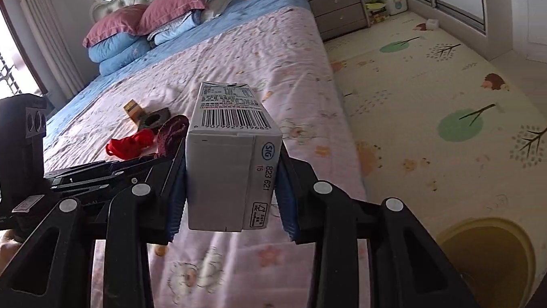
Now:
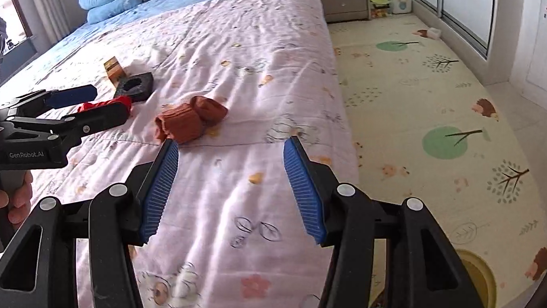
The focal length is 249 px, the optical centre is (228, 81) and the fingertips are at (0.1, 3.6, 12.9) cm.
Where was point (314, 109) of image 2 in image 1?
[311, 111]
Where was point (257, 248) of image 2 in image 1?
[269, 224]
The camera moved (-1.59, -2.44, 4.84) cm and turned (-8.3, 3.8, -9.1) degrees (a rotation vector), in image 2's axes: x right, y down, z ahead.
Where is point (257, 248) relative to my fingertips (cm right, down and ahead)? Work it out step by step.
Same point in image 1: (269, 224)
Lens distortion: too large to triangulate
Depth by eye ≈ 14.7 cm
Right of the camera ≈ 2.1 cm
Down from the camera ≈ 11.9 cm
Offset = (right, down, depth) - fingertips = (2.1, 11.9, 14.7) - (0.1, 3.6, 12.9) = (2.0, 8.3, 1.8) cm
Would the fingertips close on that exact spot? no
